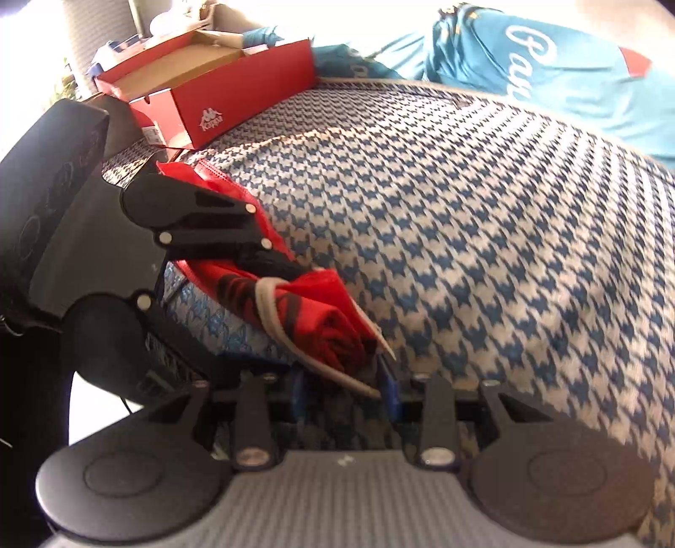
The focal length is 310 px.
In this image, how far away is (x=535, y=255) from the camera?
21.9 centimetres

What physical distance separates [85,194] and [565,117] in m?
0.59

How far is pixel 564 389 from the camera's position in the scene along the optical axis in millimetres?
149

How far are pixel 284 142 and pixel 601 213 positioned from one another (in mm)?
415

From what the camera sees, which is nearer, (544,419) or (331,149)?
(544,419)

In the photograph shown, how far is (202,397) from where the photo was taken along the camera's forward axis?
0.281 feet

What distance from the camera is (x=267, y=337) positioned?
212mm

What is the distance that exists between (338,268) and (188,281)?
0.14 meters

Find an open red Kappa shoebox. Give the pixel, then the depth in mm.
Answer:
[220, 93], 446 mm

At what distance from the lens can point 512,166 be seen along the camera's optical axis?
0.29 m

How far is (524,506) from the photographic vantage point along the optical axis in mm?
40

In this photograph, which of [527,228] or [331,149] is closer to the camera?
[527,228]

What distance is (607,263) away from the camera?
0.20m

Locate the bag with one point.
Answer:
[338, 312]

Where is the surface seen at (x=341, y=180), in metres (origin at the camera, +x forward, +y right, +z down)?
(0.324, -0.005, -0.123)

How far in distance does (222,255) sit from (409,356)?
138 millimetres

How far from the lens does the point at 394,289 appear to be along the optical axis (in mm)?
220

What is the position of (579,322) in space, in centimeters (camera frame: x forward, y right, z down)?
(17.2, 16.0, 1.9)

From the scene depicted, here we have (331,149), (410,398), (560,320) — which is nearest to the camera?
(410,398)
